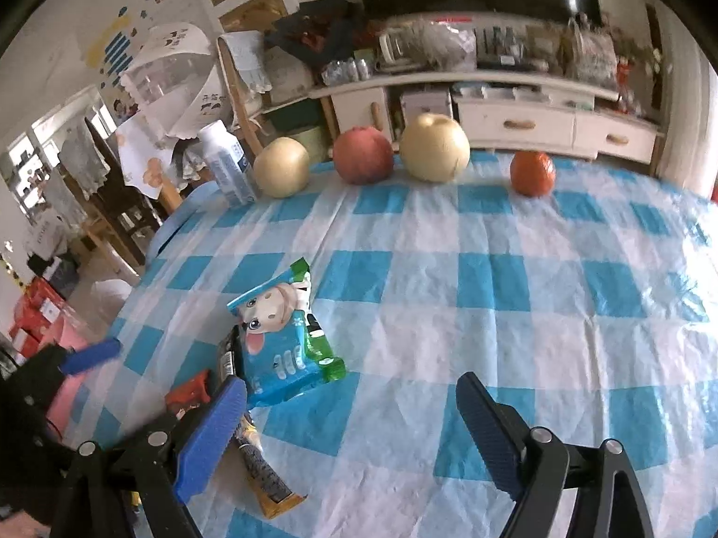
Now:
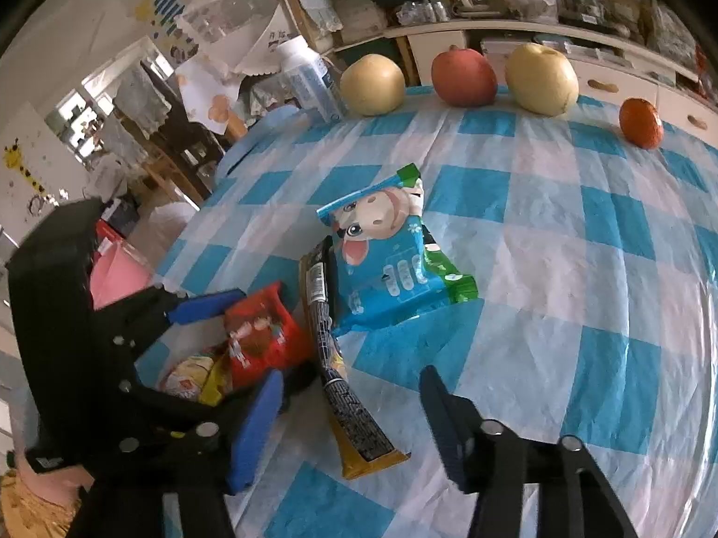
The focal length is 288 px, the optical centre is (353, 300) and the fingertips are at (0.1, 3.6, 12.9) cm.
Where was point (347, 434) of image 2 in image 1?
[258, 484]
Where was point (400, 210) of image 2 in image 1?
[288, 305]
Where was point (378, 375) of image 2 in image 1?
[282, 438]
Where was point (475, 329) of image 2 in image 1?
[353, 397]
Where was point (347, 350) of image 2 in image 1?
[258, 420]
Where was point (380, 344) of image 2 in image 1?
[282, 414]
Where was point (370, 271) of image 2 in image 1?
[265, 360]
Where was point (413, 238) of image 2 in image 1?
[296, 330]
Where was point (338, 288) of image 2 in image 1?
[244, 372]
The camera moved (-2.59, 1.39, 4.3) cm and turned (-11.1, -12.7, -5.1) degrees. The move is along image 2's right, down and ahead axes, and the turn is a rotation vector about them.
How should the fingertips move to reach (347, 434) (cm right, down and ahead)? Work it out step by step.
Same point in image 1: (258, 484)
Lens distortion: too large to triangulate
Estimated depth ≈ 11.0 cm
Right of the camera ≈ -0.3 cm
Down from the camera ≈ 5.6 cm
From the fingertips = (right, down, depth) − fingertips = (-0.3, 5.6, 11.0) − (0.1, 3.6, 12.9) = (-0.4, 2.0, -1.9) cm
Is that point where the fingertips would close? maybe
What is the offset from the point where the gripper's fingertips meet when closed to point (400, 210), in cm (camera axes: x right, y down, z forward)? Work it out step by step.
Same point in image 1: (288, 305)
Lens distortion: too large to triangulate
Estimated depth ≈ 15.6 cm
Right of the camera ≈ 2.6 cm
Down from the camera ≈ -5.1 cm
From the fingertips = (right, down, depth) − fingertips = (2.6, -5.1, 15.6) − (0.1, 3.6, 12.9) = (2.5, -8.7, 2.7) cm
Is that point where the fingertips would close? no
